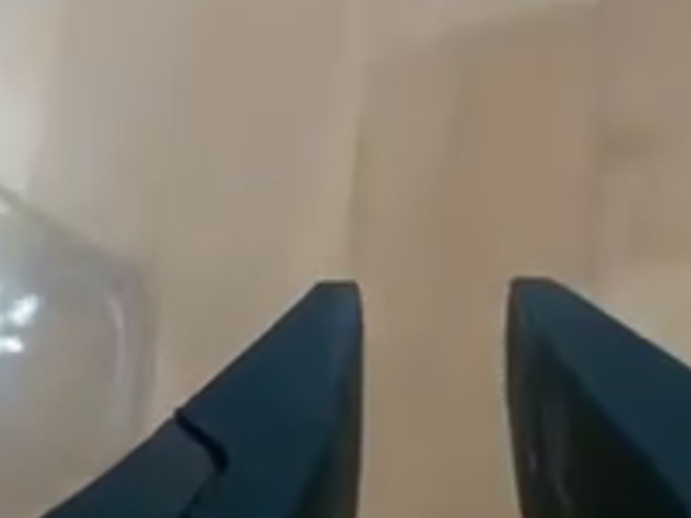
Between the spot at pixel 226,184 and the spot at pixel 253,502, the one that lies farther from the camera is the spot at pixel 226,184.
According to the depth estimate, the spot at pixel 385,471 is 18.1cm from the camera.
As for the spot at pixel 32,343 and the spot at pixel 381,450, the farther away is the spot at pixel 32,343.
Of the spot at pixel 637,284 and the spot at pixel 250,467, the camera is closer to the spot at pixel 250,467.
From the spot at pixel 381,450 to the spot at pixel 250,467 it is 11.5cm.
